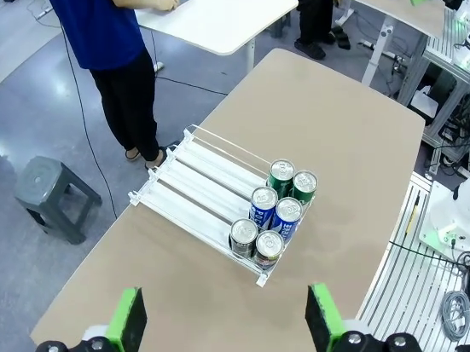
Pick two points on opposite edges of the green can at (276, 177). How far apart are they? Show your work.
Physical size ≈ 4.8 cm
Edges: (268, 176), (292, 181)
Apparent size = sqrt((292 - 268)^2 + (181 - 176)^2) = 25 px
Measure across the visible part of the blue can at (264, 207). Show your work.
Physical size ≈ 4.5 cm
Edges: (252, 204), (274, 210)
Apparent size = sqrt((274 - 252)^2 + (210 - 204)^2) = 23 px
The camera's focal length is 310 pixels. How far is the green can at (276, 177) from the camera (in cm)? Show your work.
Depth = focal length * physical size / apparent size = 310 * 4.8 / 25 = 59.5 cm
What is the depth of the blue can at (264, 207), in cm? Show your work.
Depth = focal length * physical size / apparent size = 310 * 4.5 / 23 = 60.7 cm
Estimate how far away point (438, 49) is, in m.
1.306
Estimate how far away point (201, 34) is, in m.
1.077
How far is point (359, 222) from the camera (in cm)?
71.0
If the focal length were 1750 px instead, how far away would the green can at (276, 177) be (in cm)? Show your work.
Depth = focal length * physical size / apparent size = 1750 * 4.8 / 25 = 336.0 cm
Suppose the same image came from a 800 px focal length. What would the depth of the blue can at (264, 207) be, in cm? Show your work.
Depth = focal length * physical size / apparent size = 800 * 4.5 / 23 = 156.5 cm
